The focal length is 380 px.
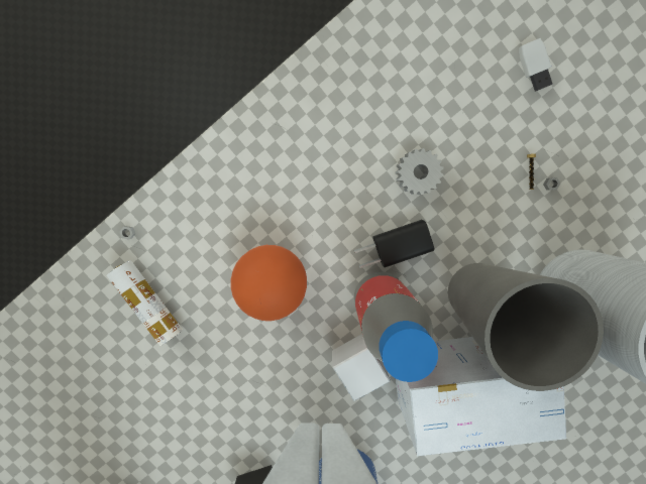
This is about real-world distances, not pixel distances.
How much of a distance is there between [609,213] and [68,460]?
0.506m

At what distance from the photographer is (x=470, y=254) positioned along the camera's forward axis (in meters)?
0.312

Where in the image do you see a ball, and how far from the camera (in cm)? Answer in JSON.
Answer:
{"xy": [268, 282], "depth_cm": 25.9}

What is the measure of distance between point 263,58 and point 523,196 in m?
0.773

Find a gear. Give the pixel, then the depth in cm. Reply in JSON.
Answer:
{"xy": [428, 167], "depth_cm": 29.1}

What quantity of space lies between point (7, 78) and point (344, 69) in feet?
3.334

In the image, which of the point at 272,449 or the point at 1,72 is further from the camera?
the point at 1,72

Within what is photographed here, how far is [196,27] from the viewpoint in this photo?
89.2cm

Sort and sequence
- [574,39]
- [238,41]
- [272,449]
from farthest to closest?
[238,41], [272,449], [574,39]

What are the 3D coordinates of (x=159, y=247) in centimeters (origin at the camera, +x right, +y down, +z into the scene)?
(-13.3, 0.5, 31.3)

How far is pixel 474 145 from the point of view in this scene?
0.301 meters

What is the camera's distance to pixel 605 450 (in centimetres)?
33.4

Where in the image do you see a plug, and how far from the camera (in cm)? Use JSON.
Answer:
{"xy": [401, 244], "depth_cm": 29.5}

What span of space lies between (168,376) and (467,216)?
0.935ft

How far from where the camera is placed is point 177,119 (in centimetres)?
91.9

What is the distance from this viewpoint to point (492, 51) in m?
0.291

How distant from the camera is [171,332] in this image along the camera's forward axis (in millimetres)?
303

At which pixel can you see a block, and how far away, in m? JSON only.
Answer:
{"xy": [358, 368], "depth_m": 0.291}

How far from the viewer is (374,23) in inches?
11.39

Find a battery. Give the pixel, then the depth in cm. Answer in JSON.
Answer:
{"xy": [144, 303], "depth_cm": 29.9}

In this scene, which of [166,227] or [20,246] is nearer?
[166,227]

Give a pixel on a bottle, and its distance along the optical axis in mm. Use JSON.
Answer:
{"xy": [396, 327], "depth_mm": 210}

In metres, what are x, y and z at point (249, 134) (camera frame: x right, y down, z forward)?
(-0.058, -0.085, 0.301)
